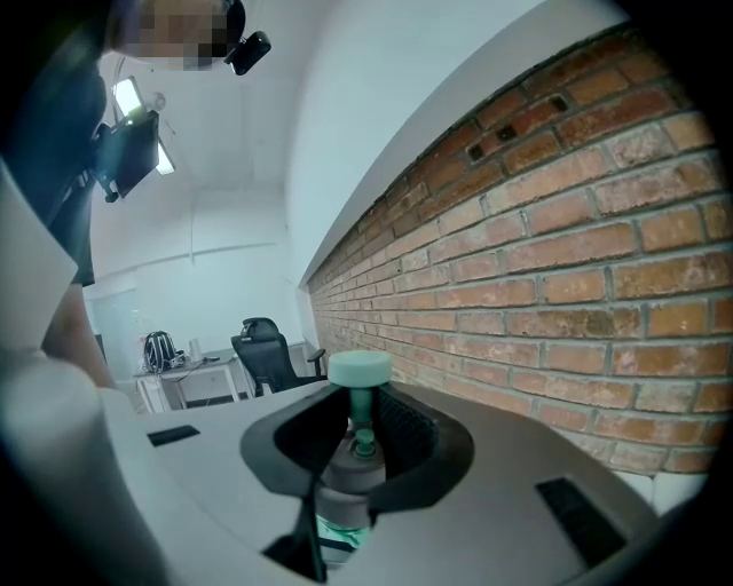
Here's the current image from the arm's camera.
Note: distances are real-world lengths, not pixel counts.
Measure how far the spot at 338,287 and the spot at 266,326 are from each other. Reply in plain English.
~57.9 cm

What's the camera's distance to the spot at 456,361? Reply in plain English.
I'd estimate 40.1 cm.

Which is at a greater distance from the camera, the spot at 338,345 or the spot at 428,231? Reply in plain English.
The spot at 338,345, it's more distant.

